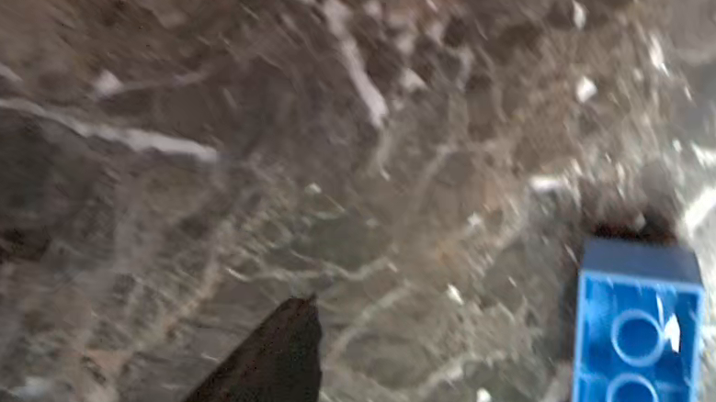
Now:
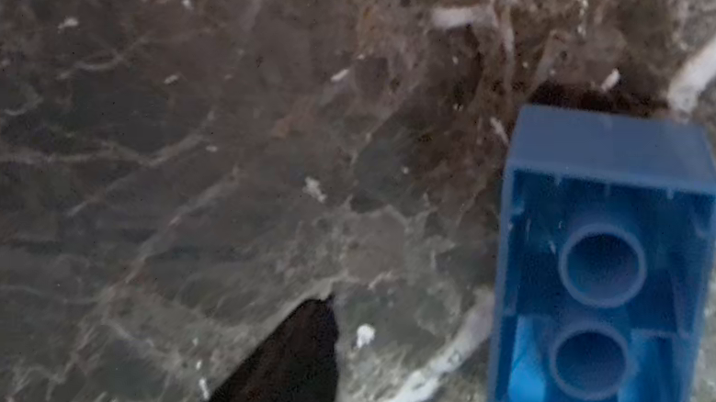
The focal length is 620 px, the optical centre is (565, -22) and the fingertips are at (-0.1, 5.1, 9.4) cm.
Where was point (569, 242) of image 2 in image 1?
[617, 323]
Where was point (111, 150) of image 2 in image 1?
[331, 269]
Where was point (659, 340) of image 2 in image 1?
[675, 393]
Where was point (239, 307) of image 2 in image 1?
[402, 377]
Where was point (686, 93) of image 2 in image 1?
[686, 229]
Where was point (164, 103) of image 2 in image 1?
[366, 238]
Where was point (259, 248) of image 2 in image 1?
[417, 335]
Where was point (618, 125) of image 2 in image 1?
[644, 249]
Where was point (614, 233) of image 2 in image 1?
[644, 317]
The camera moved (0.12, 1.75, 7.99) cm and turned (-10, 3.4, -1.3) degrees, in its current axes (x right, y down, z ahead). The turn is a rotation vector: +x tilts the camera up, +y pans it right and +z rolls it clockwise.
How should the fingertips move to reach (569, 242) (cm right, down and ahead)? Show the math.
Match in image 1: (617, 323)
Lens distortion: small, but non-square pixels can throw off triangulation
Depth by eye ≈ 9.2 cm
Right of the camera ≈ 0.1 cm
Down from the camera ≈ 3.7 cm
From the fingertips = (right, down, depth) − fingertips = (0.1, 3.7, 9.2) − (-0.1, 5.1, 9.4) = (0.2, -1.4, -0.2) cm
If I closed now, would that point be between the fingertips? maybe
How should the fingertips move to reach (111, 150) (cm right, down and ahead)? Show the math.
Match in image 1: (331, 269)
Lens distortion: small
Corrected for the turn = (331, 269) rotated by (10, -3.4, 1.3) degrees = (299, 146)
Parallax in x = 299 − 111 = 188 px
Pixels from centre = 299 − 565 = -266 px
Depth = (focal length × move right − pixels from centre × move ahead) ÷ parallax = (620 × 0.12 − (-266) × 7.99) ÷ 188 = (74.4 − (-2125.34)) ÷ 188 = 2199.74 ÷ 188 = 11.7 cm
Right of the camera = (x − centre x) × depth ÷ focal length = (111 − 565) × 11.7 ÷ 620 = -8.6 cm
Down from the camera = (y − centre y) × depth ÷ focal length = (150 − (-22)) × 11.7 ÷ 620 = 3.2 cm
From the fingertips = (right, down, depth) − fingertips = (-8.6, 3.2, 11.7) − (-0.1, 5.1, 9.4) = (-8.5, -1.9, 2.3) cm
If I closed now, would that point be between the fingertips? no
